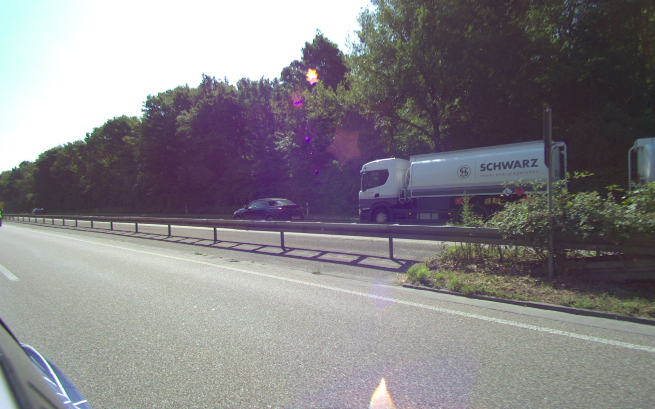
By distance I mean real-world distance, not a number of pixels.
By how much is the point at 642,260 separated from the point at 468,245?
102 inches

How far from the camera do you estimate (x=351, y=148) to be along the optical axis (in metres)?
28.7

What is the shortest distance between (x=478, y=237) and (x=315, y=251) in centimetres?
480

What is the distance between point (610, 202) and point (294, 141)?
2992 cm

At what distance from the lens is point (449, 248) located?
8.20 metres

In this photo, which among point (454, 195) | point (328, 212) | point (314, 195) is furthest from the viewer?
point (314, 195)

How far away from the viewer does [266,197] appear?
112ft

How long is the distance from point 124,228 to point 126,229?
808 millimetres

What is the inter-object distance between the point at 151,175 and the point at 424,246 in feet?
161

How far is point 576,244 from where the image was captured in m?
5.55

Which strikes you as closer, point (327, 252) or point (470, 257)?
point (470, 257)

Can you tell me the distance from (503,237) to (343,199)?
22.2 m

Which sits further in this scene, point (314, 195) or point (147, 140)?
point (147, 140)

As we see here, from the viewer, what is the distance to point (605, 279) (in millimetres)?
5470

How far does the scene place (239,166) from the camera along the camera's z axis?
39072 mm

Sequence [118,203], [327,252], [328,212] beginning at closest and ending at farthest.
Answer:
1. [327,252]
2. [328,212]
3. [118,203]

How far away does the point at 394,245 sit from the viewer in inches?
385

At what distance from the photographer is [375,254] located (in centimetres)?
896

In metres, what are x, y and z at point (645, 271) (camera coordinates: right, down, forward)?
(4.84, 1.00, 5.09)

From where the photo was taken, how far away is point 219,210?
1590 inches

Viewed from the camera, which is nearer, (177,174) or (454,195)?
(454,195)

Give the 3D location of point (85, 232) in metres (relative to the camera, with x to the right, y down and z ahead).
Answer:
(-15.84, 1.87, 22.70)

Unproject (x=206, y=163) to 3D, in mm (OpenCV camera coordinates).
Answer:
(-14616, -4949, 42986)
